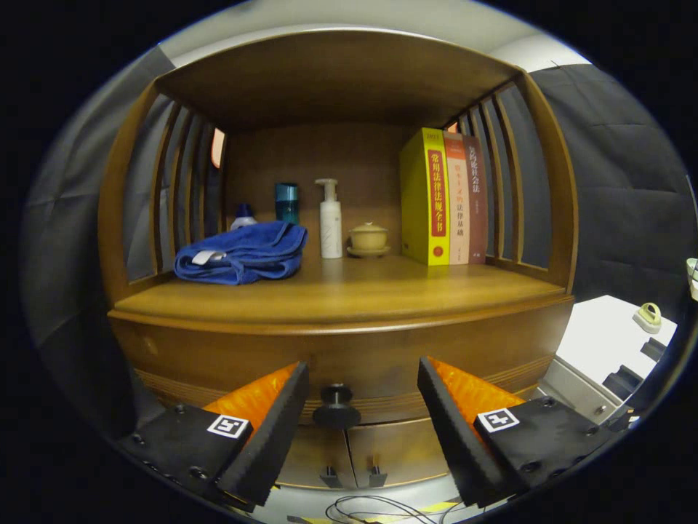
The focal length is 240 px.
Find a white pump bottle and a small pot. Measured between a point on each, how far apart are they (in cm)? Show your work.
White pump bottle: at (331, 213), depth ≈ 47.9 cm
Small pot: at (370, 235), depth ≈ 45.2 cm
Offset across the image ≈ 10.0 cm
Depth offset = 47.9 - 45.2 = 2.7 cm
Total distance = √(offset across the image² + depth offset²) = √(10.0² + 2.7²) = 10.4 cm
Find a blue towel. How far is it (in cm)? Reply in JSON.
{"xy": [263, 248], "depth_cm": 29.8}
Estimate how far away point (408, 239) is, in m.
0.486
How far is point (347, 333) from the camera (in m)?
0.176
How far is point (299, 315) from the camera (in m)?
0.188
